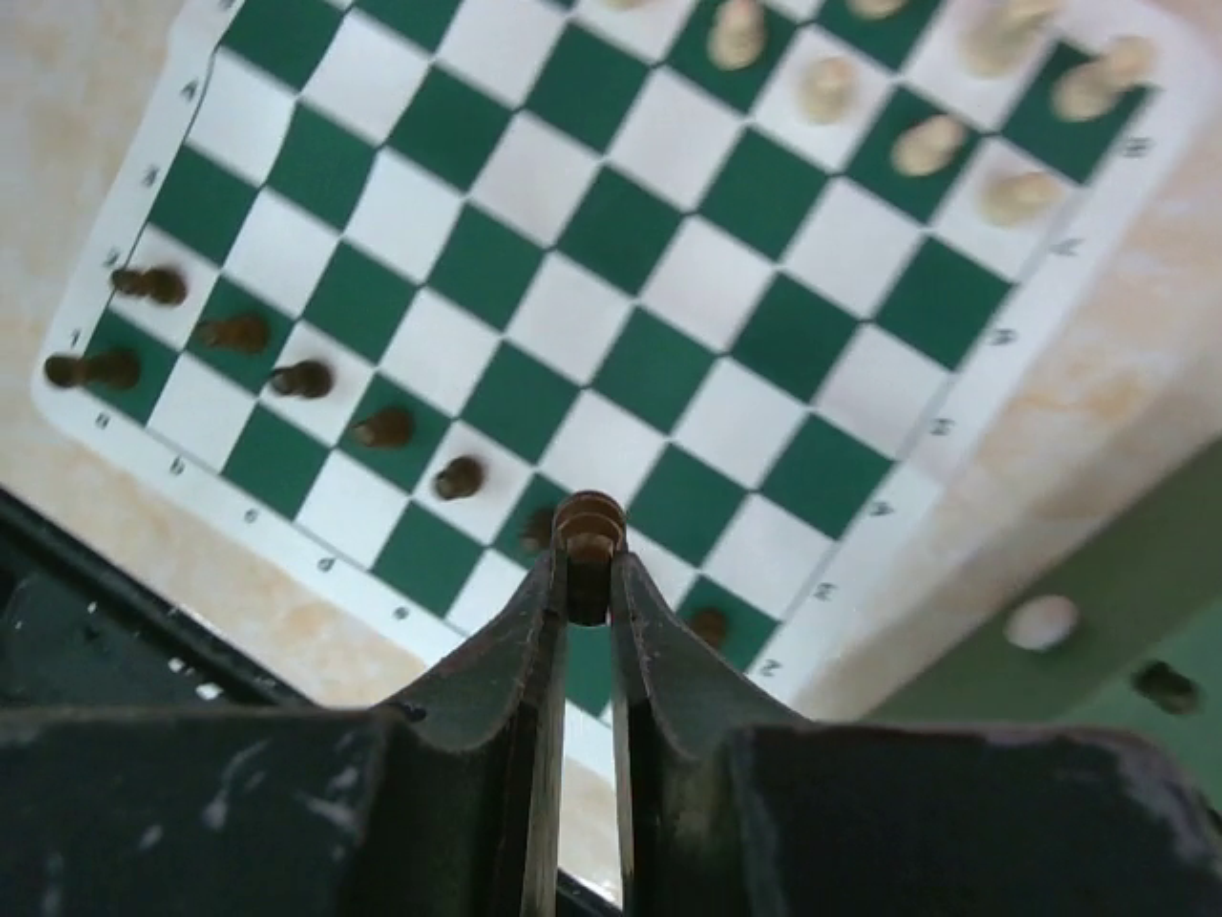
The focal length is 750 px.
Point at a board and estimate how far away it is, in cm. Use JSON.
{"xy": [650, 362], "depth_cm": 27.8}
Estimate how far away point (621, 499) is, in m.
0.29
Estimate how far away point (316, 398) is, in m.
0.29
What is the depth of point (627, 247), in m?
0.27
